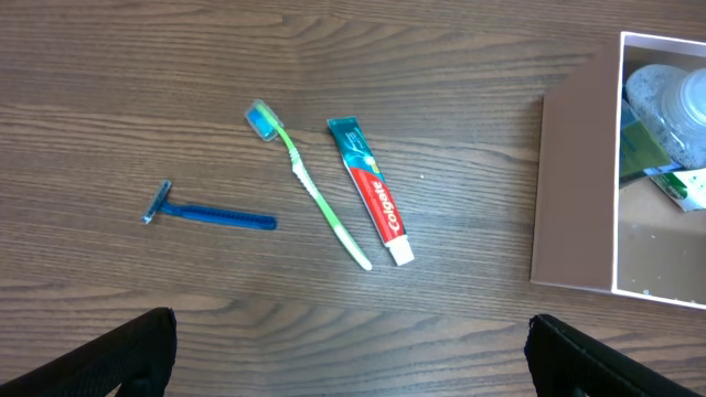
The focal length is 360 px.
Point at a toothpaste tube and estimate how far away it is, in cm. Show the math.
Position in the image: (359, 160)
Opposite edges: (339, 119), (407, 262)
Span in the image = √((407 - 339)² + (262 - 119)²) = 158 px
Real span ≈ 14.3 cm
Depth = focal length × real span / span in the image = 360 × 14.3 / 158 = 32.6 cm
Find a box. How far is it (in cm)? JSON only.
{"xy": [631, 265], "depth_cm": 32.4}
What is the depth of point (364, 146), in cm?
32.6
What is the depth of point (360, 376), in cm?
30.6
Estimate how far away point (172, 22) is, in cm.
35.8
